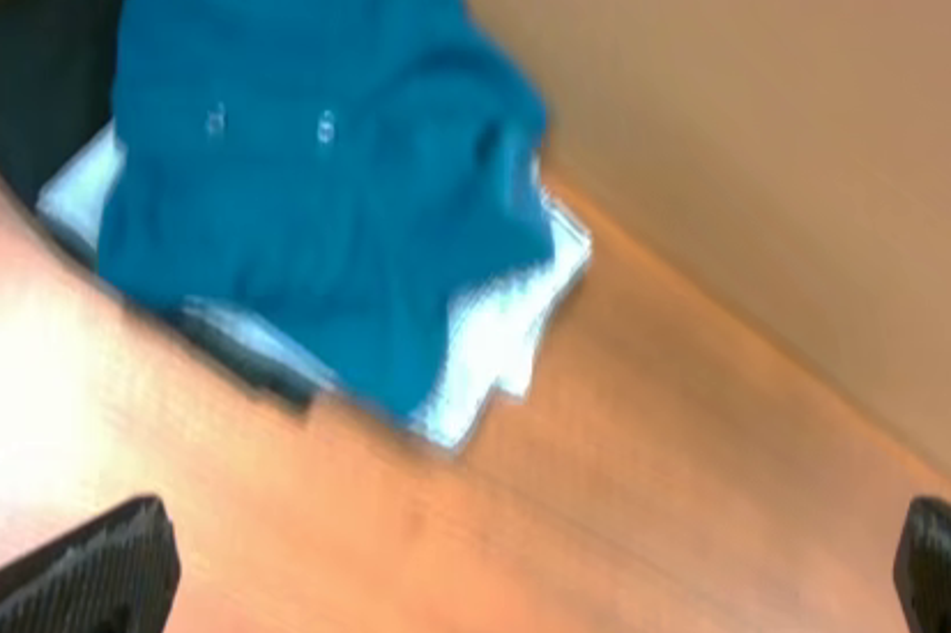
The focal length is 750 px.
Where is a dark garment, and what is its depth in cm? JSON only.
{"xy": [5, 67], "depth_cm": 42.2}
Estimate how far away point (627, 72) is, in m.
0.47
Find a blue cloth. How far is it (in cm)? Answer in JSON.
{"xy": [328, 109], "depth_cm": 44.5}
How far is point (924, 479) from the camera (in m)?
0.68
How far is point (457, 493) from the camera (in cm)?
49.3
